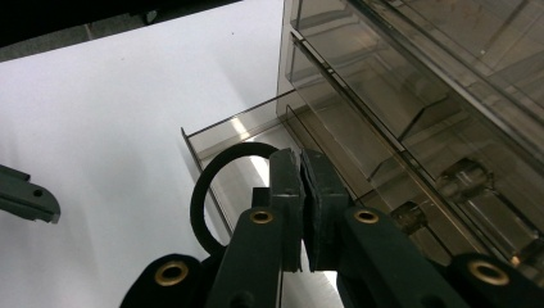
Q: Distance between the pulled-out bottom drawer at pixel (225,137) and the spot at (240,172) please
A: about 0.9 in
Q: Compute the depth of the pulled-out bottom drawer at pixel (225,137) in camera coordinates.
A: about 7.0 in
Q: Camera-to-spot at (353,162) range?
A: about 5.3 in
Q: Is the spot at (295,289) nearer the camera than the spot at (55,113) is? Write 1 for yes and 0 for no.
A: 1
